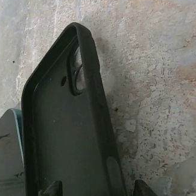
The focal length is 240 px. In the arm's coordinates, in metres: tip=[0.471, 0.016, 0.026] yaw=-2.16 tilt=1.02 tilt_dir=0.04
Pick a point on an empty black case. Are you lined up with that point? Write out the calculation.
Empty black case: pixel (70, 143)
Going straight down, the gripper lands at: (106, 193)
Gap right in the image ~ -0.026 m
Gap up in the image ~ 0.024 m
Image right, in the arm's axes = (cos(yaw), sin(yaw)) = (cos(-2.16), sin(-2.16)) = (-0.556, -0.831)
Image up, in the arm's axes = (-sin(yaw), cos(yaw)) = (0.831, -0.556)
Move = gap right * image right + gap up * image up = -0.026 * (-0.556, -0.831) + 0.024 * (0.831, -0.556) = (0.034, 0.008) m
Goal = tip + move = (0.471, 0.016) + (0.034, 0.008) = (0.505, 0.024) m
Length of the move = sqrt(0.034**2 + 0.008**2) = 0.035 m
Lined up (within 0.02 m)? 0.035 >= 0.02, so no
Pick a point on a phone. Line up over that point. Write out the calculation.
Phone: pixel (1, 179)
Going straight down, the gripper lands at: (106, 193)
Gap right in the image ~ -0.099 m
Gap up in the image ~ 0.006 m
Image right, in the arm's axes = (cos(yaw), sin(yaw)) = (cos(-2.16), sin(-2.16)) = (-0.556, -0.831)
Image up, in the arm's axes = (-sin(yaw), cos(yaw)) = (0.831, -0.556)
Move = gap right * image right + gap up * image up = -0.099 * (-0.556, -0.831) + 0.006 * (0.831, -0.556) = (0.060, 0.079) m
Goal = tip + move = (0.471, 0.016) + (0.060, 0.079) = (0.531, 0.095) m
Length of the move = sqrt(0.060**2 + 0.079**2) = 0.099 m
Lined up before the move (within 0.02 m)? 0.099 >= 0.02, so no
